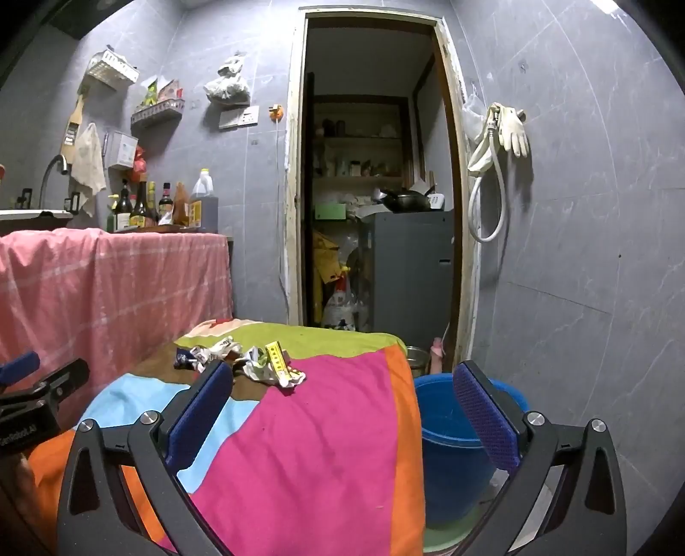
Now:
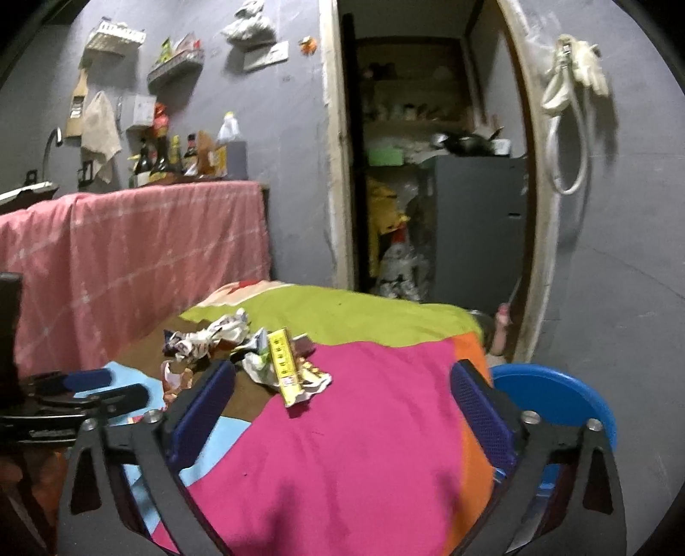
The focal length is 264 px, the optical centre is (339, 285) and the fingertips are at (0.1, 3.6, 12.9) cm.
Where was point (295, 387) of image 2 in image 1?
[286, 376]
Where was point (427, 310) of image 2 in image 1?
[366, 335]
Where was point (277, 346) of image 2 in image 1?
[273, 352]
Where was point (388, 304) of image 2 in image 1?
[338, 333]
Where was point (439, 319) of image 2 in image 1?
[375, 339]
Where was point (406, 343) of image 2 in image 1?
[353, 354]
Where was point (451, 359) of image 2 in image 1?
[385, 362]
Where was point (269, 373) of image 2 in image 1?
[265, 372]
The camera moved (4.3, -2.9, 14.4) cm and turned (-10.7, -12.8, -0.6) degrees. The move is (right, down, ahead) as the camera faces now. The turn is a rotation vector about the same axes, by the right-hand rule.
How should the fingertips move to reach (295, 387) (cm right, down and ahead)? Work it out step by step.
Match in image 1: (286, 376)
Lens distortion: small
Corrected for the turn = (286, 376) rotated by (10.7, 12.8, 0.6) degrees = (346, 322)
Shift in y = 322 - 387 = -65 px
Pixels from centre = 322 - 285 = 37 px
Depth = (focal length · move down - pixels from centre · move ahead) / shift = (264 · (-2.9) - 37 · 14.4) / (-65) = (-765.6 - 532.8) / (-65) = -1298.4 / (-65) = 20.0 cm
Right of the camera ≈ -3.6 cm
Down from the camera ≈ 8.3 cm
From the fingertips = (right, down, depth) - fingertips = (-3.6, 8.3, 20.0) - (0.1, 3.6, 12.9) = (-3.7, 4.7, 7.1) cm
Would closing now pinch that exact spot? no
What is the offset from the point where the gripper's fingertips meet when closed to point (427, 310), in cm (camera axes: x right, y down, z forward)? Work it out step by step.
Match in image 1: (366, 335)
Lens distortion: small
Corrected for the turn = (366, 335) rotated by (10.7, 12.8, 0.6) degrees = (427, 287)
Shift in y = 287 - 310 = -23 px
Pixels from centre = 287 - 285 = 2 px
Depth = (focal length · move down - pixels from centre · move ahead) / shift = (264 · (-2.9) - 2 · 14.4) / (-23) = (-765.6 - 28.8) / (-23) = -794.4 / (-23) = 34.5 cm
Right of the camera ≈ 12.0 cm
Down from the camera ≈ 3.4 cm
From the fingertips = (right, down, depth) - fingertips = (12.0, 3.4, 34.5) - (0.1, 3.6, 12.9) = (11.9, -0.2, 21.6) cm
Would closing now pinch that exact spot? no
